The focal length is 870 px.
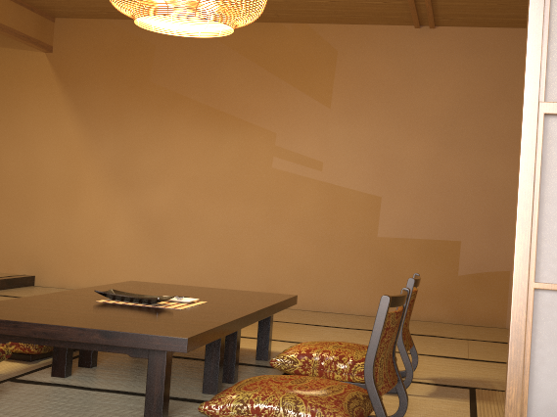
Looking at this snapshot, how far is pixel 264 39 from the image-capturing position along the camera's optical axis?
766 centimetres

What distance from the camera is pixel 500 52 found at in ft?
23.7

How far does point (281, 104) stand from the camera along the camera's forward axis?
25.0ft

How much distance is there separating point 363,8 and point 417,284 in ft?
10.9

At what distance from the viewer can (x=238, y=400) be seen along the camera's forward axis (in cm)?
310

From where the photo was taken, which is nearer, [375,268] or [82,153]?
[375,268]

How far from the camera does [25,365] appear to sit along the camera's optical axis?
416 centimetres

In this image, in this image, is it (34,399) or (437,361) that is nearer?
(34,399)

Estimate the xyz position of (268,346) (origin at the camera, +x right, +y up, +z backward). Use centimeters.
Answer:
(-5, -75, -475)

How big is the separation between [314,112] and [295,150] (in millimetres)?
374

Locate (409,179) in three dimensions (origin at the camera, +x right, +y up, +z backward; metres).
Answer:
(1.11, 0.25, -7.36)

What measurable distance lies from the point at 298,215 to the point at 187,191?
1031 mm

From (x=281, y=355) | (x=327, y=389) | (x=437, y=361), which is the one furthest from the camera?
(x=437, y=361)

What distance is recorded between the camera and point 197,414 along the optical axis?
11.2ft

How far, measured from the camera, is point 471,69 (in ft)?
23.9

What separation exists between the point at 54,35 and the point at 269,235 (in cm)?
278

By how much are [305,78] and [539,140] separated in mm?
6223

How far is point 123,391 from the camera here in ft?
12.3

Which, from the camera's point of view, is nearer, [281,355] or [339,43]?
[281,355]

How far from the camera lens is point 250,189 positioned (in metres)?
7.65

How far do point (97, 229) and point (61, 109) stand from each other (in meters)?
1.18

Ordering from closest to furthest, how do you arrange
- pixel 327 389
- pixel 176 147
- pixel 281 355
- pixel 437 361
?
pixel 327 389, pixel 281 355, pixel 437 361, pixel 176 147

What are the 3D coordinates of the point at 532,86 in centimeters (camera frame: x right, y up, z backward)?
(42, 20, -143)
